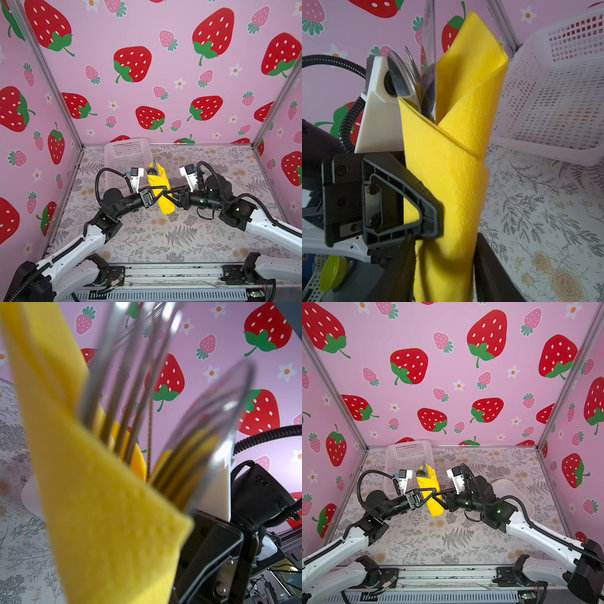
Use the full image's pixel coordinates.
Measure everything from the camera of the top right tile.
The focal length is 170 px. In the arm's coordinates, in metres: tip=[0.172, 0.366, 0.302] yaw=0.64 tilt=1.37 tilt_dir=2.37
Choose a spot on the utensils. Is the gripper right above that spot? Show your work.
Utensils: at (409, 79)
Going straight down, the gripper lands at: (442, 244)
Gap right in the image: about 0.021 m (measured parallel to the ground, though from here the point appears left of the landing spot)
Gap up in the image: about 0.070 m
Image right, in the arm's axes = (cos(yaw), sin(yaw)) = (cos(0.64), sin(0.64)) = (0.802, 0.597)
Image up, in the arm's axes = (-sin(yaw), cos(yaw)) = (-0.597, 0.802)
Move = gap right * image right + gap up * image up = 0.021 * (0.802, 0.597) + 0.070 * (-0.597, 0.802) = (-0.025, 0.069) m
New position = tip + move = (0.172, 0.366) + (-0.025, 0.069) = (0.147, 0.435) m
Distance to move = sqrt((-0.025)^2 + 0.069^2) = 0.073 m
Lined up (within 0.02 m)? 0.073 >= 0.02, so no
